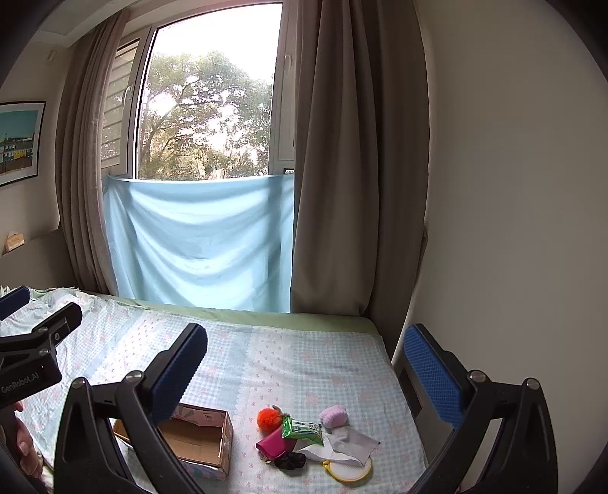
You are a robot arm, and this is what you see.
[request] What's the depth of pixel [166, 300] in this frame? Tell me briefly.
[reply] 132.0 cm or so.
[request] Distance from pixel [333, 201] to pixel [439, 111]? Tell me briefly.
[reply] Around 60.0 cm, point to point.
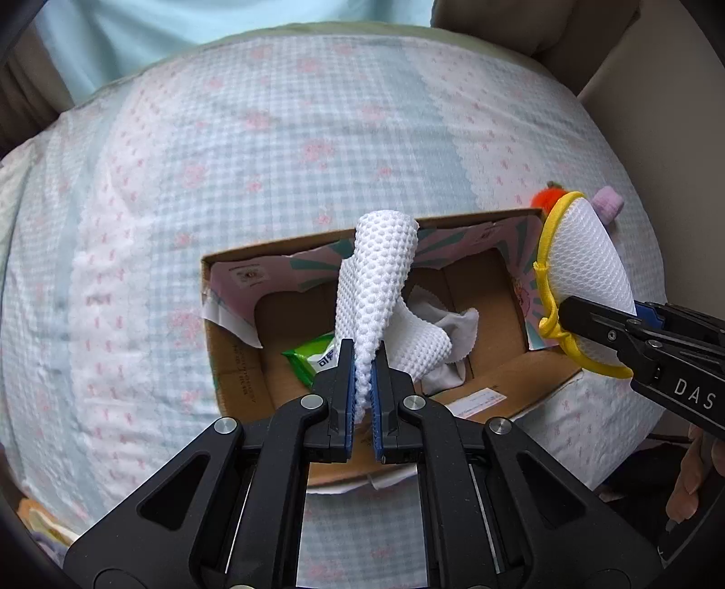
[request] What's the depth of pixel [270, 368] in this frame? Tell me briefly.
[reply] 25.2 cm or so.
[request] Distance from pixel [205, 152] to pixel [270, 368]? Tell me briefly.
[reply] Around 29.9 cm, point to point.
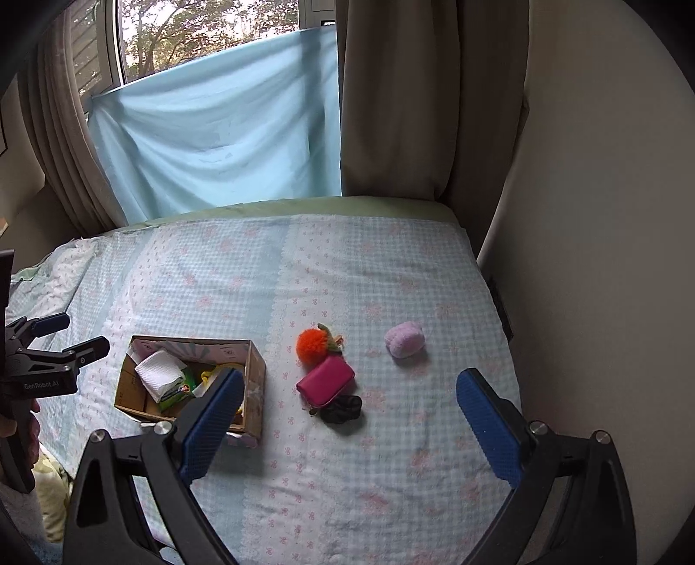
[request] What's the depth of pixel [448, 399] in this frame? Tell me briefly.
[reply] 47.1 cm or so.
[request] Distance from pixel [351, 221] to pixel [557, 274]? Tell me briefly.
[reply] Around 61.2 cm, point to point.
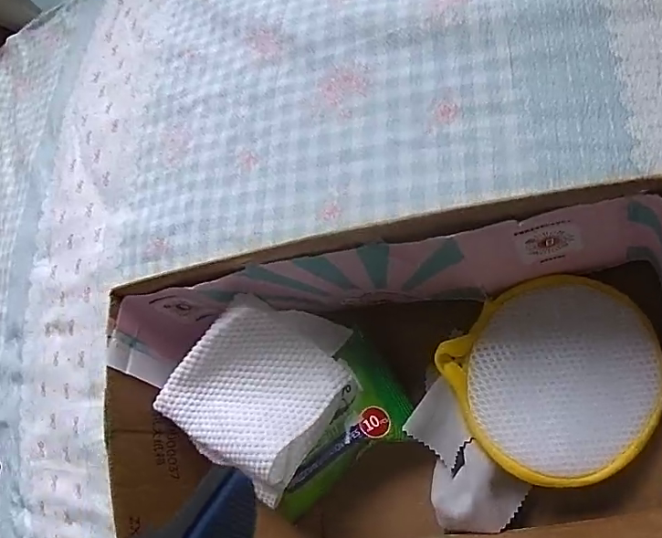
[request] What's the depth of pixel [301, 227] in this frame? Tell me briefly.
[reply] 40.0 cm or so.
[request] Distance from pixel [310, 209] to pixel [375, 112]? Tell me briefly.
[reply] Around 8.3 cm, point to point.
